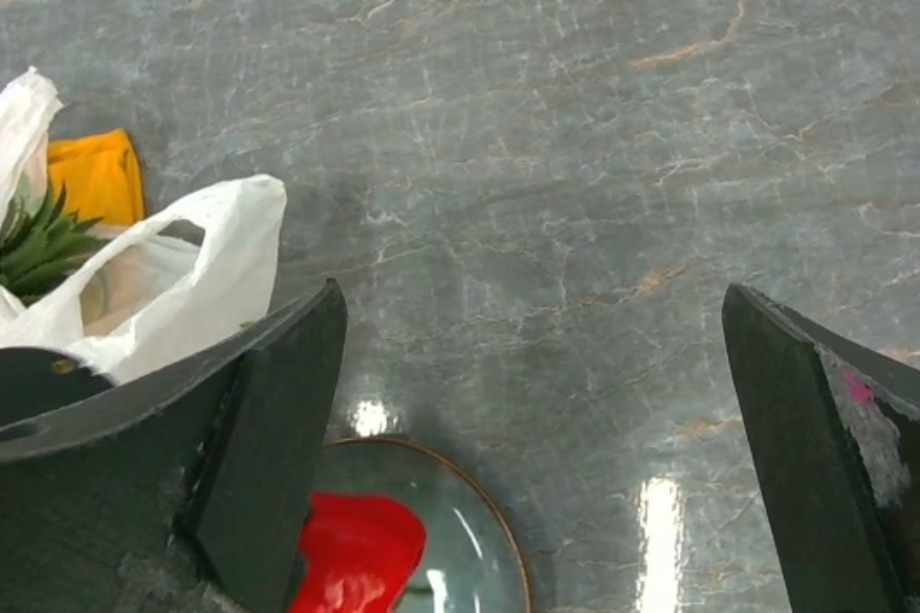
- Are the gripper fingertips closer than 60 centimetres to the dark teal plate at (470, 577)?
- Yes.
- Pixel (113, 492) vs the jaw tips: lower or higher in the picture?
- Pixel (113, 492) is lower in the picture.
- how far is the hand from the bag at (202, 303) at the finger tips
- 28.6 centimetres away.
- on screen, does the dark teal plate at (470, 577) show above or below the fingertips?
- The dark teal plate at (470, 577) appears below the fingertips in the 2D image.
